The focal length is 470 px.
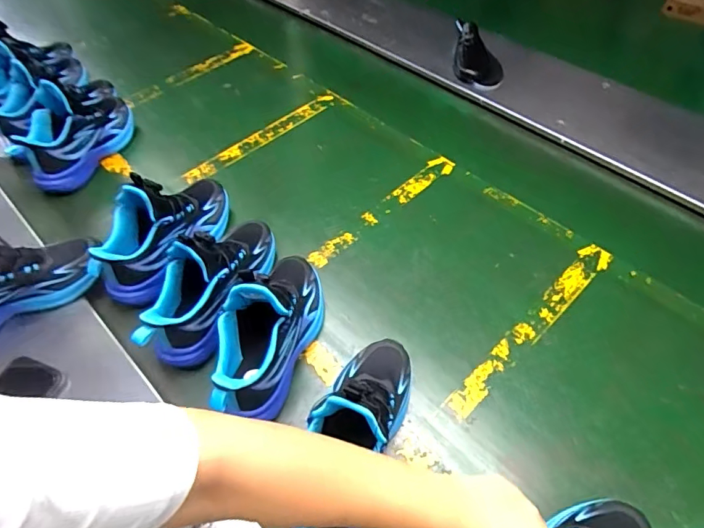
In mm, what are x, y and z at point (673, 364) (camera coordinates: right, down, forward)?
(418, 131, 609)

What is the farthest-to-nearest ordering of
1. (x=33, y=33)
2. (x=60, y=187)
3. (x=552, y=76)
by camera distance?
1. (x=33, y=33)
2. (x=552, y=76)
3. (x=60, y=187)

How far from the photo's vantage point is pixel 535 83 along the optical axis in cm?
92.0

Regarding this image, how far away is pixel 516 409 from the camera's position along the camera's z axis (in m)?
0.580

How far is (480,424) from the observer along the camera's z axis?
56.9cm

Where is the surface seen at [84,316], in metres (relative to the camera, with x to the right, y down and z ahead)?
(-0.380, 0.074, 0.666)

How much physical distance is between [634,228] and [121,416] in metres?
0.832

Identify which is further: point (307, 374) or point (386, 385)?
point (307, 374)

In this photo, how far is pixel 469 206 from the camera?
0.779 metres

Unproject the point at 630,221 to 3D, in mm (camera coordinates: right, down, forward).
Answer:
(479, -73, 805)

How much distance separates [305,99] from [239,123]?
15.0 cm

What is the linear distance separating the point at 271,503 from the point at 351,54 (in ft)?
3.236

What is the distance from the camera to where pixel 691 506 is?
507mm

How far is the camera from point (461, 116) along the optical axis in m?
0.934

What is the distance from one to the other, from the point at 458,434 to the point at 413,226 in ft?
1.075

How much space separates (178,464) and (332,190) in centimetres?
61.0

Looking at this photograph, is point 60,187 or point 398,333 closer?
point 398,333

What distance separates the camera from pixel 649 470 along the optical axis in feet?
1.743

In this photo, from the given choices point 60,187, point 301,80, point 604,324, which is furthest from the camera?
point 301,80

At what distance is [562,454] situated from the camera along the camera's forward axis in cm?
54.7

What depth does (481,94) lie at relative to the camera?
37.28 inches

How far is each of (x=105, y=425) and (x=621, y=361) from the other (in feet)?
1.977

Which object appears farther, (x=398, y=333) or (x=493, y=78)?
(x=493, y=78)
